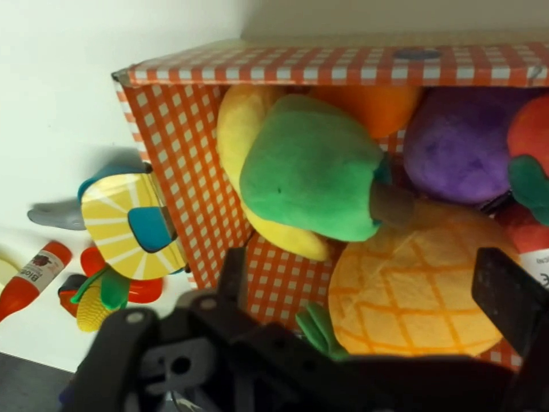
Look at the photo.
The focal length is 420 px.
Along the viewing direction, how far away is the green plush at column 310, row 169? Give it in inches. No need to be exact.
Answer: It's about 7 inches away.
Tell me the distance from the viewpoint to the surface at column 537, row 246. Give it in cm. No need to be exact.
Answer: Its depth is about 20 centimetres.
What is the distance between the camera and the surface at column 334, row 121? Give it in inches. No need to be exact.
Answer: Roughly 7 inches.
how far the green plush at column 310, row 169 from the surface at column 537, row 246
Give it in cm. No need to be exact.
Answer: Approximately 12 centimetres.
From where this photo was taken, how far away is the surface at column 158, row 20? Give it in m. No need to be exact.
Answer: Roughly 0.27 metres.
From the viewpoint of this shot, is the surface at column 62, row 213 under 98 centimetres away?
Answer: Yes.
